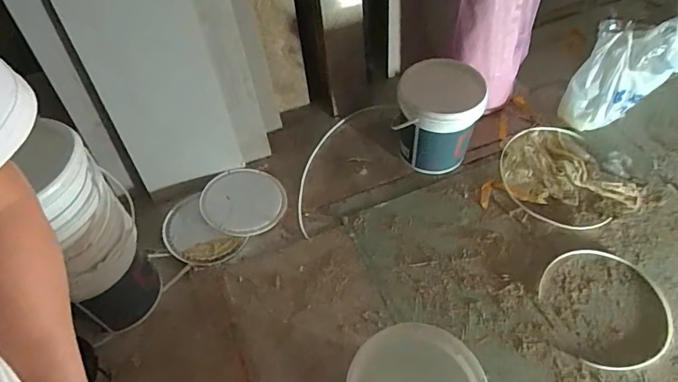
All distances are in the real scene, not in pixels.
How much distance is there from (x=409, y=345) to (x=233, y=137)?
1046mm

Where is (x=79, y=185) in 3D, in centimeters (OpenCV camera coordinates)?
(-60.2, -1.2, 104.0)

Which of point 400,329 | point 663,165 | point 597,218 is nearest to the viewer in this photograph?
point 400,329

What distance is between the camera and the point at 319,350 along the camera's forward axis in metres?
1.35

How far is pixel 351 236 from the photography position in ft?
5.20

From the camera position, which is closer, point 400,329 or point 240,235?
point 400,329

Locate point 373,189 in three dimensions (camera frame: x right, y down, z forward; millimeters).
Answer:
(131, -8, 1722)

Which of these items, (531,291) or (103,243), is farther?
(531,291)

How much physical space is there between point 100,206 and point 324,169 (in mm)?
905

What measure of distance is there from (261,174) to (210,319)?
0.57 meters

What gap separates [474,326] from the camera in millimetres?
1399

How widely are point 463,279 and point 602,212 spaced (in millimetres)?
621

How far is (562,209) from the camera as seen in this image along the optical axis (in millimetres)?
1681

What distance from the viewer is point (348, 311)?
1421 mm

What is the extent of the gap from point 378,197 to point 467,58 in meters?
0.75

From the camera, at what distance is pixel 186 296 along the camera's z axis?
1479 mm

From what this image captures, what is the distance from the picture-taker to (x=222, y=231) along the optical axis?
5.188 feet

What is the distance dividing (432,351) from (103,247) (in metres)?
0.84

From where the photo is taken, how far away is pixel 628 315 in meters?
1.42

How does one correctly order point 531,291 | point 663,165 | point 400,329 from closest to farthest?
point 400,329, point 531,291, point 663,165

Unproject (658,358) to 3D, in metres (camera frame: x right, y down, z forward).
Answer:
(0.941, 0.494, 1.320)

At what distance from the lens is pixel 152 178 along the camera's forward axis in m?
1.73

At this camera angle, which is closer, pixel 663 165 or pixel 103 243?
pixel 103 243
